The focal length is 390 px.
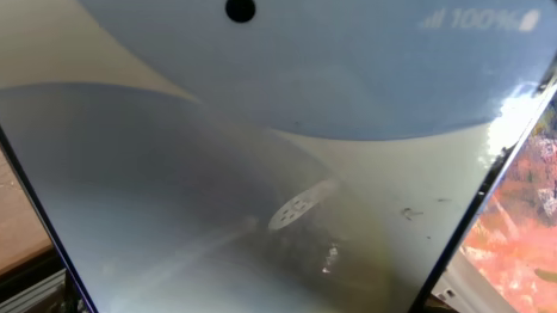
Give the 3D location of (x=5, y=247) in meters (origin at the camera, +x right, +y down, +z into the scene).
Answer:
(-0.180, 0.060, 0.241)

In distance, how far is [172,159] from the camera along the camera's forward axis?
0.063 metres

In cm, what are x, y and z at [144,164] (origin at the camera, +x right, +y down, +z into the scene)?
(-2.2, 0.1, 6.3)

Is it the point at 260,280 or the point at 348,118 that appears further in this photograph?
the point at 260,280

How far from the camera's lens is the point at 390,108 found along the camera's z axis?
0.058 meters

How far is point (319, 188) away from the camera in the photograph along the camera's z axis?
0.067m

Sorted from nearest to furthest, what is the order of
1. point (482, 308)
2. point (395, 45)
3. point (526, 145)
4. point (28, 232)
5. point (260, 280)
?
point (395, 45) → point (260, 280) → point (28, 232) → point (482, 308) → point (526, 145)

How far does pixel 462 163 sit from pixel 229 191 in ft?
0.125

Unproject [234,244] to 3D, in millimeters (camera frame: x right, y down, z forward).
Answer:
(-9, 17, 74)

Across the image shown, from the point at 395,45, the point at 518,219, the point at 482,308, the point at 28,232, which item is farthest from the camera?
the point at 518,219

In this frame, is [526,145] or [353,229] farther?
[526,145]

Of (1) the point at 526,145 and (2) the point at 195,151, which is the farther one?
(1) the point at 526,145

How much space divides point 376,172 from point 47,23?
0.174 ft

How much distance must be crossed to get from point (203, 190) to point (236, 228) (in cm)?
1.1

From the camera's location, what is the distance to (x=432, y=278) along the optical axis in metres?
0.079

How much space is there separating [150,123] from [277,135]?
20 millimetres

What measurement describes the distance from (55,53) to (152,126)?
0.017 metres

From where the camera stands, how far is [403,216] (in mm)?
70

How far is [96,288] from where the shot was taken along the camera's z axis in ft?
0.264

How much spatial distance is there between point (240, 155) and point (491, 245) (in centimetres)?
119.0

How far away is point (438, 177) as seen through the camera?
0.213ft

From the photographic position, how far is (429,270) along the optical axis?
3.05 inches

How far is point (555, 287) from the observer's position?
951mm
